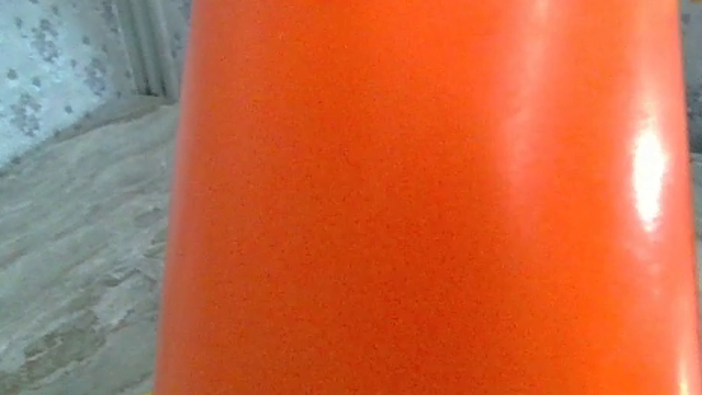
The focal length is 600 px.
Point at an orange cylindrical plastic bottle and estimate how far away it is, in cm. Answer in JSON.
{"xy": [430, 327], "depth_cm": 4.7}
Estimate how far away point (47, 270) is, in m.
0.47
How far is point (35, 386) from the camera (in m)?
0.37
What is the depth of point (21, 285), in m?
0.45
